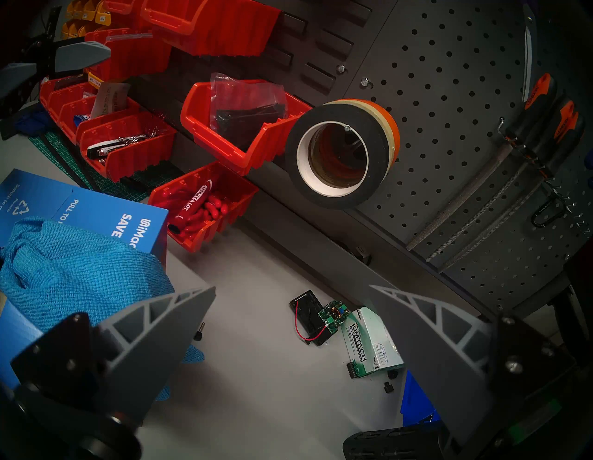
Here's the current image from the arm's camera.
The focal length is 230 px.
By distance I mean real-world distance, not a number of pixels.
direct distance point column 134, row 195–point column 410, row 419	679 mm
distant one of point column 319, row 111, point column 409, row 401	point column 409, row 401
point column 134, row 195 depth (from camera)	480 mm
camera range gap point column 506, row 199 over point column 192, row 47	46 mm
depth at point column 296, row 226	429 mm
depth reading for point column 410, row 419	282 mm
